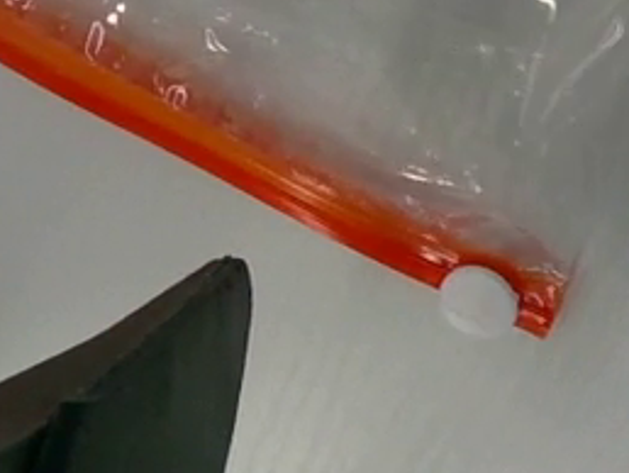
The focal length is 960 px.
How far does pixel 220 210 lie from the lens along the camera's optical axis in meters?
0.218

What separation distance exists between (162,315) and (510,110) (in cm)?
8.1

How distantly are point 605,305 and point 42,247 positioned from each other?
5.72 inches

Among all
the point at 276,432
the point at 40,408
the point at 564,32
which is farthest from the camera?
the point at 276,432

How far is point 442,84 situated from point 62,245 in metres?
0.116

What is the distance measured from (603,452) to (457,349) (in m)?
0.035

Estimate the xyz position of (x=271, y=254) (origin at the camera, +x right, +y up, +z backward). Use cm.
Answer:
(-0.9, -0.4, -21.4)

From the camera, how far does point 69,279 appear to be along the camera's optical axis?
25.2 centimetres

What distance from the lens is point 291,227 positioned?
20.9 cm

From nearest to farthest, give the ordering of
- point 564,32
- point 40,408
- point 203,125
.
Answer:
point 40,408 < point 564,32 < point 203,125

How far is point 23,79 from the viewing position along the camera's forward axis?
23.7 cm

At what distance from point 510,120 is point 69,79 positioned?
0.106 m

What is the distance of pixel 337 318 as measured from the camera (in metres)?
0.210

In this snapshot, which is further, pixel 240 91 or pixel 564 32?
pixel 240 91

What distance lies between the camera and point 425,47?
0.583 ft

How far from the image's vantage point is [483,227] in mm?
184

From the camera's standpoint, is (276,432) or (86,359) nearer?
(86,359)

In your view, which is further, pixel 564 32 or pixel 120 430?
pixel 564 32

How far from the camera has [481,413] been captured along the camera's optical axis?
19.9 centimetres

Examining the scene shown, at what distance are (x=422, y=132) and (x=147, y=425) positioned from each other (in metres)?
0.095

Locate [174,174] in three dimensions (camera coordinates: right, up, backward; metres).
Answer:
(-0.031, 0.014, -0.222)

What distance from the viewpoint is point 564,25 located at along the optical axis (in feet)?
0.531

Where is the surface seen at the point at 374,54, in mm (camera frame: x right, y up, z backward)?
(12, 35, -184)
